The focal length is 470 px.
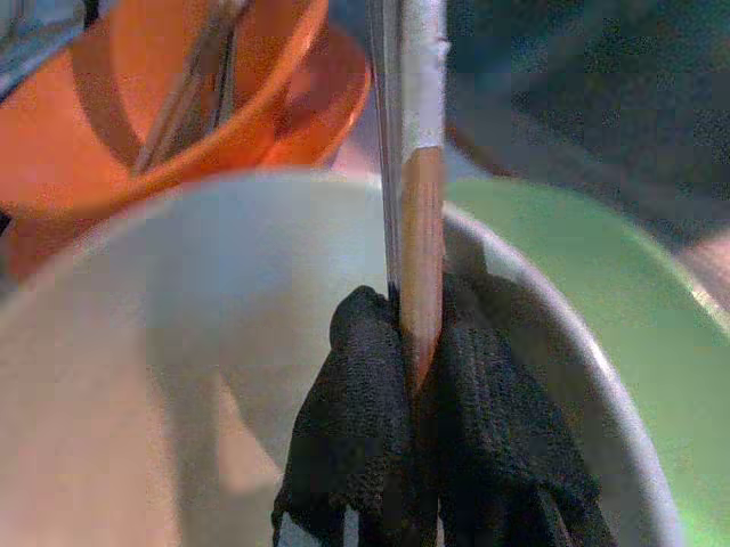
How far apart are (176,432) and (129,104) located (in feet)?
0.703

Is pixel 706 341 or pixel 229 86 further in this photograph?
pixel 229 86

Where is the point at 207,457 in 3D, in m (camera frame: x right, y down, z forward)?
(-0.046, 0.052, 0.130)

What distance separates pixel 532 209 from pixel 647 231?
3.9 cm

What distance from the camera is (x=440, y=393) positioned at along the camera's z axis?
71 millimetres

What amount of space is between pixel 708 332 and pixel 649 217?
1.83 inches

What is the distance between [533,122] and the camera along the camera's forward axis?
200 millimetres

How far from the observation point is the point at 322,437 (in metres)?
0.061

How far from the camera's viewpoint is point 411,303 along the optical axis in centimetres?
7.6

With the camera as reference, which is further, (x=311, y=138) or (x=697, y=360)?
(x=311, y=138)

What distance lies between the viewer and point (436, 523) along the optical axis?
0.222ft

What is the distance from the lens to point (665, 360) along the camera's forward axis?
13.1 centimetres

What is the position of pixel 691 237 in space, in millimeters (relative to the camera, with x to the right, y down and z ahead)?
(106, -12, 150)

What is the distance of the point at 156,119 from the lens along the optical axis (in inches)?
10.27

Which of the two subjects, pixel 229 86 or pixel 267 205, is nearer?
pixel 267 205

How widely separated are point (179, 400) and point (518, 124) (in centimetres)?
17.3

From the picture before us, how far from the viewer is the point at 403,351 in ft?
0.249

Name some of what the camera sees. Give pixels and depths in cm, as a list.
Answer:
- white bowl [136,332]: 12.4 cm
